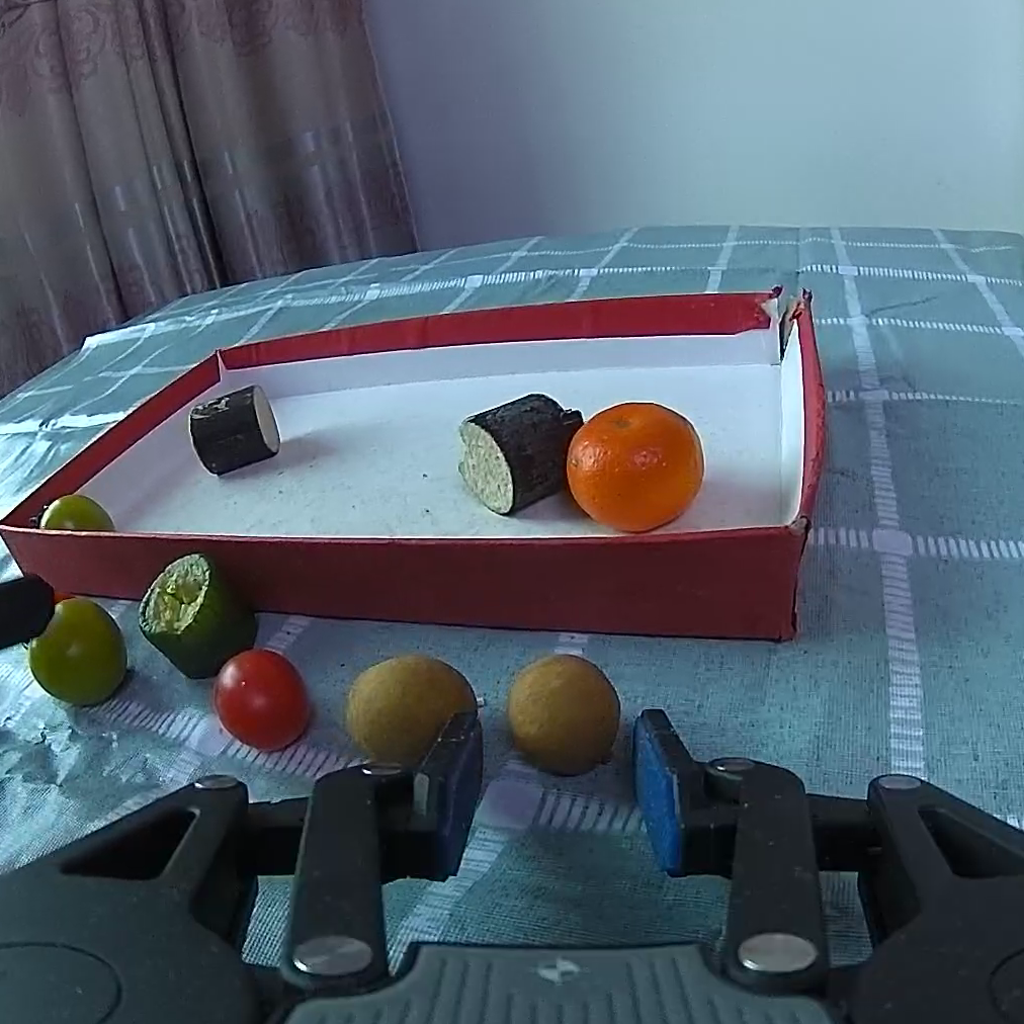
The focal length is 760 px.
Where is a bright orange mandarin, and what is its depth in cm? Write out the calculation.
Position in the image: (634, 468)
Endpoints: (567, 467), (703, 467)
Span in pixels = 703 - 567 = 136 px
Physical span ≈ 4.3 cm
Distance from the camera = focal length · physical span / span in pixels = 760 · 4.3 / 136 = 24.0 cm
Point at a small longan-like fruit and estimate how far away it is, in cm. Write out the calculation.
Position in the image: (562, 701)
Endpoints: (563, 654), (563, 775)
Span in pixels = 775 - 654 = 121 px
Physical span ≈ 2.6 cm
Distance from the camera = focal length · physical span / span in pixels = 760 · 2.6 / 121 = 16.3 cm
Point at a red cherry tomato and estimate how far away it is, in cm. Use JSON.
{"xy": [258, 697], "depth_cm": 18.0}
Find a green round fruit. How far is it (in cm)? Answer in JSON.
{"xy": [78, 661], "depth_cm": 19.9}
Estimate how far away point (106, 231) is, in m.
0.89
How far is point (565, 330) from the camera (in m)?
0.35
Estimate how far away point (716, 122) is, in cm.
100.2
